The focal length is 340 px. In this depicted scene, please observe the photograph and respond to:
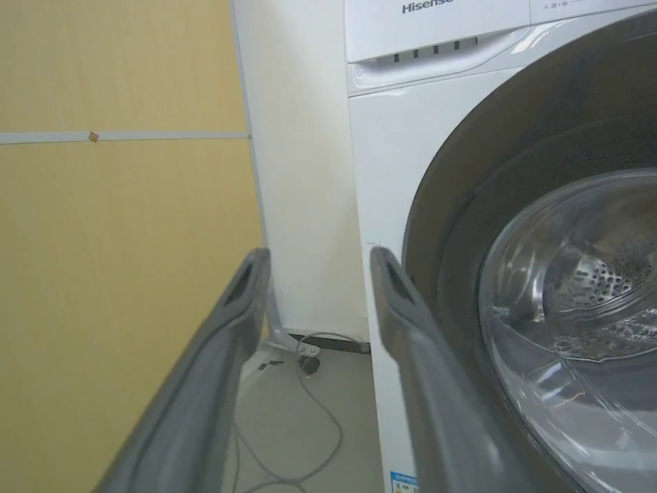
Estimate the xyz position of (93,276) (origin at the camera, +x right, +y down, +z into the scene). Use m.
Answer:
(-0.478, 0.061, 0.672)

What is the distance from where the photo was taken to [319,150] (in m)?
1.029

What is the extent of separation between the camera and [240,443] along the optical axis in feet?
2.822

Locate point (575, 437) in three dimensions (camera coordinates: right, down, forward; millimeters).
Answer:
(321, 248, 428)

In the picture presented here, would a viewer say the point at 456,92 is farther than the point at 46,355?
No

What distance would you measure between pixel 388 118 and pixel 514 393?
390 millimetres

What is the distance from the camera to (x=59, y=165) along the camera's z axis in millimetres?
603

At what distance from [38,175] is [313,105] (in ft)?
2.274

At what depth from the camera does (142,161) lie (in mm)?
752

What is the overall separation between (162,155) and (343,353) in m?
0.855

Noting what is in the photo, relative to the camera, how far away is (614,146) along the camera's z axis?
31.8cm

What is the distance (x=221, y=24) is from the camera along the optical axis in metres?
0.941

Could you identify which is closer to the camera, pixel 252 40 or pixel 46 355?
pixel 46 355

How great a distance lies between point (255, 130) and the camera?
1087mm

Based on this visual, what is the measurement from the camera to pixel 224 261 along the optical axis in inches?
39.65

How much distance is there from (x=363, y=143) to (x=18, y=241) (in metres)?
0.602

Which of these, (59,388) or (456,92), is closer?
(456,92)

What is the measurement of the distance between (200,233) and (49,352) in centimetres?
42.3

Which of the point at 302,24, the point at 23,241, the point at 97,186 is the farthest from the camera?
the point at 302,24

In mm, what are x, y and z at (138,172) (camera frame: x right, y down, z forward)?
(-429, -166, 745)

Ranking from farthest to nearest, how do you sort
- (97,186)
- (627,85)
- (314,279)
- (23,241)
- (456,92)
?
(314,279) → (97,186) → (23,241) → (456,92) → (627,85)

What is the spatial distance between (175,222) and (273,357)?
2.112 feet

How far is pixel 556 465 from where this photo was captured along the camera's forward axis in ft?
1.340
